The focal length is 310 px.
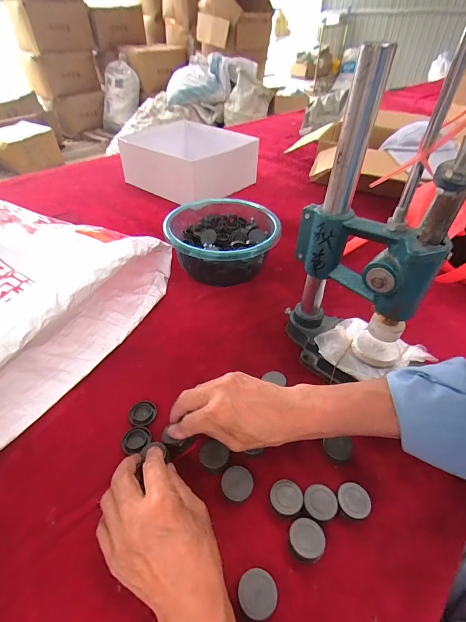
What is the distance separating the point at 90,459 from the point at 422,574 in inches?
13.66

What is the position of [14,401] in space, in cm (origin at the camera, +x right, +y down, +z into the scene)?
(-26.2, 10.8, 37.3)

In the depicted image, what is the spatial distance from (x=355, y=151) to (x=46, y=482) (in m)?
0.471

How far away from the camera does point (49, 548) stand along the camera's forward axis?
0.289 m

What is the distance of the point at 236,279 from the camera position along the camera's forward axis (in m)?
0.584

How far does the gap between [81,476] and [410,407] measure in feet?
1.134

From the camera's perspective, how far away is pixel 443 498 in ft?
1.066

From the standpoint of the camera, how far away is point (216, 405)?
301 mm

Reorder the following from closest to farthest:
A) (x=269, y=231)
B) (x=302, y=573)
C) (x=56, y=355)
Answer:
(x=302, y=573), (x=56, y=355), (x=269, y=231)

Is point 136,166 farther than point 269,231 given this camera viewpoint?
Yes

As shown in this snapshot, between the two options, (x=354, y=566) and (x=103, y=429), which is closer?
(x=354, y=566)

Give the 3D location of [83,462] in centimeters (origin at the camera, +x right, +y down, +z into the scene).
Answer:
(-16.7, 16.8, 34.5)

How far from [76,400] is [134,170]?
691 millimetres

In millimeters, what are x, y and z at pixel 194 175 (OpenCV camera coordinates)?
(-96, -339, 792)

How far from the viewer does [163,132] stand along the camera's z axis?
40.06 inches

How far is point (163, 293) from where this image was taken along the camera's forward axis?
21.53 inches

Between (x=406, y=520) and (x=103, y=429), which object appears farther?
(x=103, y=429)

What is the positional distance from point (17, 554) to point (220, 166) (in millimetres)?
802

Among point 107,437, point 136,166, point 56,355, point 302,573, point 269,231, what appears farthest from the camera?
point 136,166

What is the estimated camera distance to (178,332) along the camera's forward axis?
0.495 meters

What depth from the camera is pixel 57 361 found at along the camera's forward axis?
42.4 centimetres

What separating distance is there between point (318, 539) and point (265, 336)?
272 millimetres

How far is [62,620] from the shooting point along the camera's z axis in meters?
0.255
